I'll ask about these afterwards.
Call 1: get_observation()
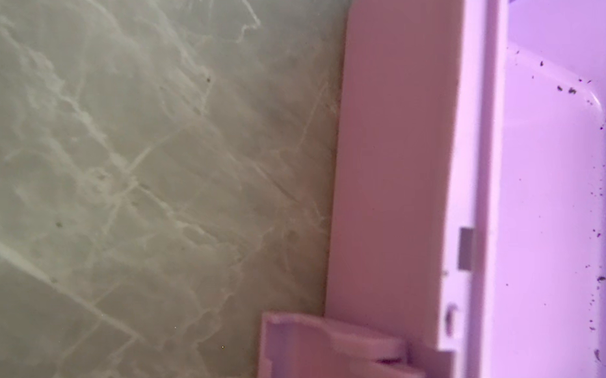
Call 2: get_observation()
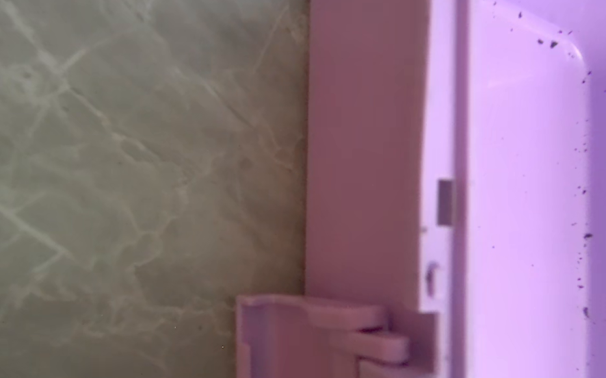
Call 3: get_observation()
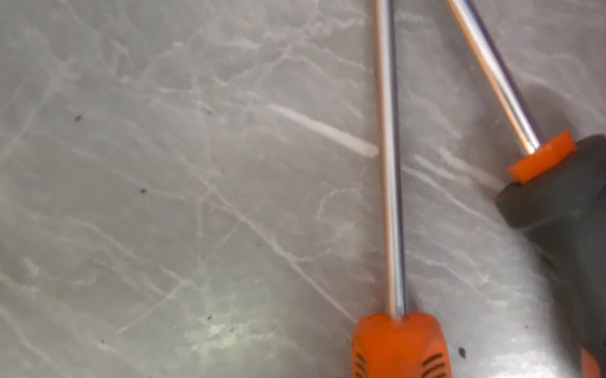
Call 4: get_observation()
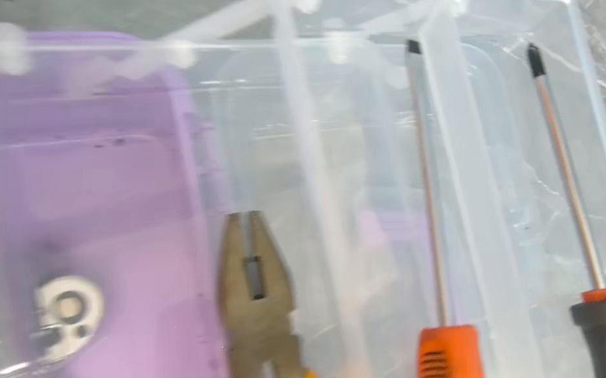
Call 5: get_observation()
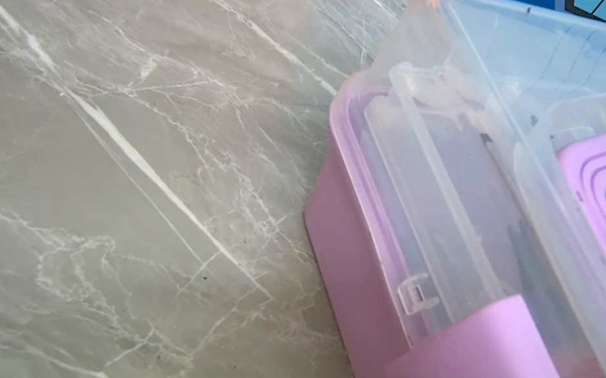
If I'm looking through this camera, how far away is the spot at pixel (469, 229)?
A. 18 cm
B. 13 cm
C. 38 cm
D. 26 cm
B
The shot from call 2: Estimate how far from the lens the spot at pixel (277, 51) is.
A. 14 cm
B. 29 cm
A
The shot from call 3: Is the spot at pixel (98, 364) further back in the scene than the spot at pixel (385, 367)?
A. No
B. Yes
B
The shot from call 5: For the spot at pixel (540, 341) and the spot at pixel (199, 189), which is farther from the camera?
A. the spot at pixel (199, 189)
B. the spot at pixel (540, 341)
A
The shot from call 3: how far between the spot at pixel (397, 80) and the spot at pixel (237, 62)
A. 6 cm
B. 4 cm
B
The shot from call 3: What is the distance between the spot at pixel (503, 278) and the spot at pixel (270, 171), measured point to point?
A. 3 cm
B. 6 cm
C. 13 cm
B
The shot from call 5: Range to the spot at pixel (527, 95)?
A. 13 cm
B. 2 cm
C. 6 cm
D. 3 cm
A
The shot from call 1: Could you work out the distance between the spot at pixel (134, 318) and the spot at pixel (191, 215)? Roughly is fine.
3 cm.
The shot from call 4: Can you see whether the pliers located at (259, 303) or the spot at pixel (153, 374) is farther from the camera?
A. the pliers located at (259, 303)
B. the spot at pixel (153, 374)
B
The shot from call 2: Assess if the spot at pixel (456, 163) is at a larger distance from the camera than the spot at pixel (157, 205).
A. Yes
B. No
B
